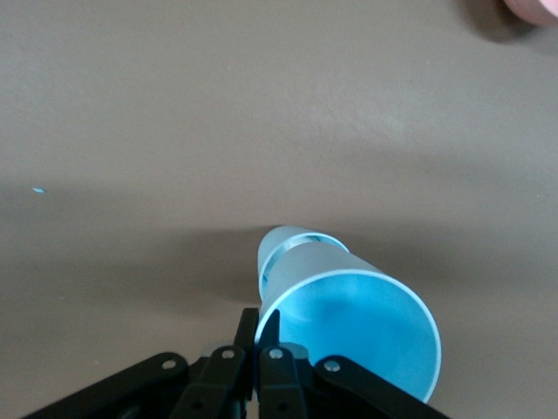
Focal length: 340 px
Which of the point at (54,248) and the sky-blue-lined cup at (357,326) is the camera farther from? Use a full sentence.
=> In terms of distance to the camera, between the point at (54,248) and the sky-blue-lined cup at (357,326) the larger belongs to the point at (54,248).
